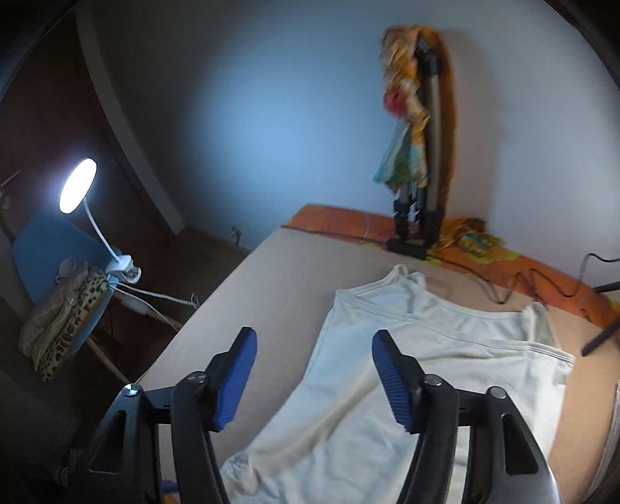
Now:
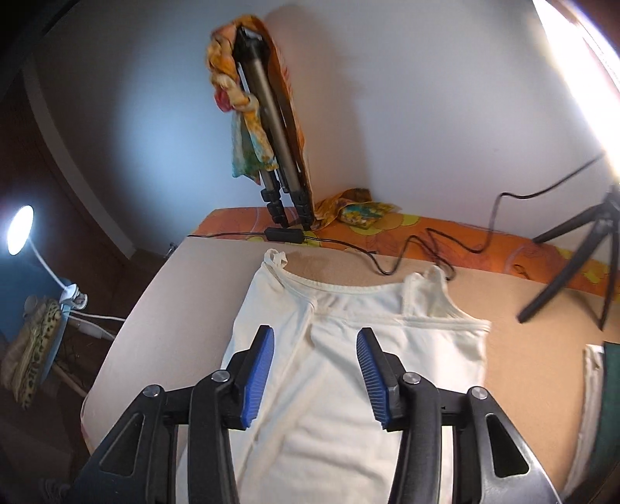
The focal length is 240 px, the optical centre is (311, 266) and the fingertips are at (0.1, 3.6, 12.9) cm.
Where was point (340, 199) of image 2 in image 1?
[462, 225]
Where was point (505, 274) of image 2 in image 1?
[576, 316]
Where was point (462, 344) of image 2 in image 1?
[559, 372]
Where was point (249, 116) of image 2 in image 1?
[416, 129]
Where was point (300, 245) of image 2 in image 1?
[423, 261]
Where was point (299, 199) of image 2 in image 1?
[433, 219]
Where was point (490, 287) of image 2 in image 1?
[570, 326]
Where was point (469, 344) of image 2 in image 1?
[563, 371]
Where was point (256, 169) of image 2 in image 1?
[401, 179]
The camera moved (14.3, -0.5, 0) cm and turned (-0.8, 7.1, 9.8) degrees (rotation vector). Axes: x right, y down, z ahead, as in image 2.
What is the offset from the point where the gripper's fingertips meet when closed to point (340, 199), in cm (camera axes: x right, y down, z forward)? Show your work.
Match in image 1: (462, 225)
Lens distortion: too large to triangulate
Depth ≈ 35.3 cm
Right of the camera ≈ 4.5 cm
Down from the camera ≈ -10.2 cm
From the fingertips = (right, down, depth) - fingertips = (4.5, -10.2, 35.3) - (0.1, 3.6, 12.9) = (4.4, -13.8, 22.4) cm
Would the fingertips close on that exact spot? no
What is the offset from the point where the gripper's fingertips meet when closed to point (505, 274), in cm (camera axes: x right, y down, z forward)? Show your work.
Match in image 1: (576, 316)
Lens distortion: too large to triangulate
Depth ≈ 23.2 cm
Right of the camera ≈ 24.8 cm
Down from the camera ≈ 1.0 cm
From the fingertips = (right, down, depth) - fingertips = (24.8, 1.0, 23.2) - (0.1, 3.6, 12.9) = (24.7, -2.6, 10.3) cm
Would the fingertips close on that exact spot? no
